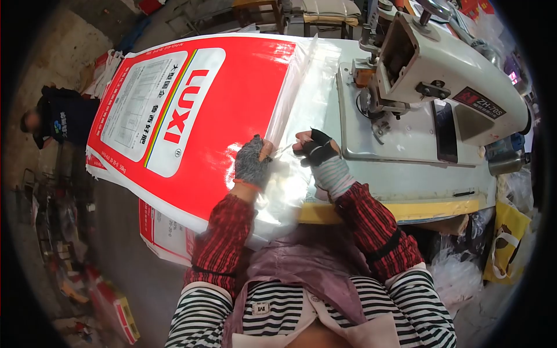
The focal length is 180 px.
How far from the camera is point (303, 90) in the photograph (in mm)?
411

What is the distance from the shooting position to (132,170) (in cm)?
42.6

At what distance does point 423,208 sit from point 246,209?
43.3 centimetres

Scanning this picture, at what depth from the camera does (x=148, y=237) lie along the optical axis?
36.85 inches

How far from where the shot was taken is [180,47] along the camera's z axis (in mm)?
476

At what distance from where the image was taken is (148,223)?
940 millimetres

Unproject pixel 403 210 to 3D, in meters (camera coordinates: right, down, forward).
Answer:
(0.313, 0.103, 0.340)

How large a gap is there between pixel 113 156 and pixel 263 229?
61.4 centimetres

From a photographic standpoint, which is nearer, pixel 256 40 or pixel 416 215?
pixel 416 215

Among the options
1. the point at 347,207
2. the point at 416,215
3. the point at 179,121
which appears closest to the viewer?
the point at 347,207

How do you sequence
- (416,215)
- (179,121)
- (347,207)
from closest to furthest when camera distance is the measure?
(347,207), (416,215), (179,121)

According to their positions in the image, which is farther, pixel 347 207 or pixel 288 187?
pixel 288 187

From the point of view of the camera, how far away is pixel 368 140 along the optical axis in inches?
13.02

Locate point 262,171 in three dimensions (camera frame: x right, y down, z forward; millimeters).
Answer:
(-23, 7, 344)

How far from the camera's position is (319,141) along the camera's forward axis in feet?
1.10

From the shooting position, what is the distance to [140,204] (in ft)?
3.16

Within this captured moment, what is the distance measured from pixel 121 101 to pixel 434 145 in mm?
1121

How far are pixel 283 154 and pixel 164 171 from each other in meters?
0.32

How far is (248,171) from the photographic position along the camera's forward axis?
33.4 cm

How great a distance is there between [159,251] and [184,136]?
967 mm

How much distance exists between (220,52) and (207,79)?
0.333 feet

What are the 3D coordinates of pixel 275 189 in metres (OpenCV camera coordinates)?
(0.004, 0.048, 0.405)

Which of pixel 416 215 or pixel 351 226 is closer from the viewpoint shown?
pixel 351 226
